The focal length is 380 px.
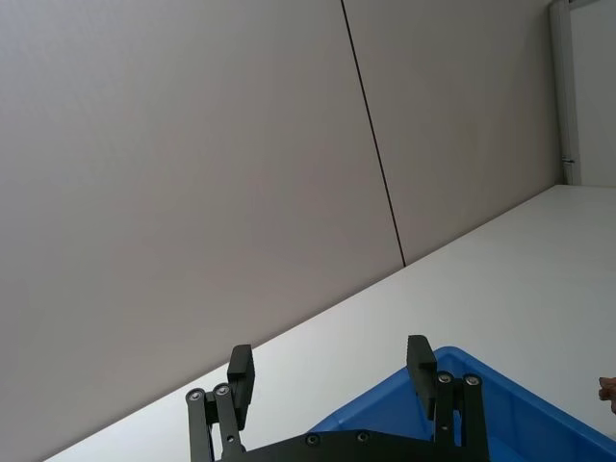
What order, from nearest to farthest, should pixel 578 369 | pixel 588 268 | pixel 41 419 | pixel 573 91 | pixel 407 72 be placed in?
pixel 578 369, pixel 41 419, pixel 588 268, pixel 407 72, pixel 573 91

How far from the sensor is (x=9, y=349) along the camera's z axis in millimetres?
413

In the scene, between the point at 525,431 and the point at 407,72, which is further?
the point at 407,72

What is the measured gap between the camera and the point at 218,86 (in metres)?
0.48

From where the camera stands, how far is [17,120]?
0.39m

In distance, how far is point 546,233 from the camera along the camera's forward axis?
24.68 inches

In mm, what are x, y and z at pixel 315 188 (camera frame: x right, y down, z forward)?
(8, -55, 558)

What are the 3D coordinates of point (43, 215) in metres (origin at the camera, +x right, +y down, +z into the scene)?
(-0.292, -0.011, 0.413)

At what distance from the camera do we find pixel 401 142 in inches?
24.29

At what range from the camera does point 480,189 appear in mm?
714

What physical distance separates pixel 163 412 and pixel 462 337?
0.38 meters

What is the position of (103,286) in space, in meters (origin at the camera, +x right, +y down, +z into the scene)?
(-0.245, 0.073, 0.449)

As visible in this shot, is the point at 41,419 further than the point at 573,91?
No

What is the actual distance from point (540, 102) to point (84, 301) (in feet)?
2.81

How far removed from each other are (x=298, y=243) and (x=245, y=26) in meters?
0.30

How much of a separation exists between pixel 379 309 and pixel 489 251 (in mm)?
222

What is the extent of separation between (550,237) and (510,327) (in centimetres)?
25.2

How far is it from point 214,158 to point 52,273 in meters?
0.23

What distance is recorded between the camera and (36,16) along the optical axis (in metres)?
0.39

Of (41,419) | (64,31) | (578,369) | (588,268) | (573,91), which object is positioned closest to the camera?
(578,369)

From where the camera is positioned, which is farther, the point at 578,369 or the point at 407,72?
the point at 407,72

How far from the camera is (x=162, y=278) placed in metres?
0.48

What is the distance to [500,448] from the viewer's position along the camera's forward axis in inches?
12.11
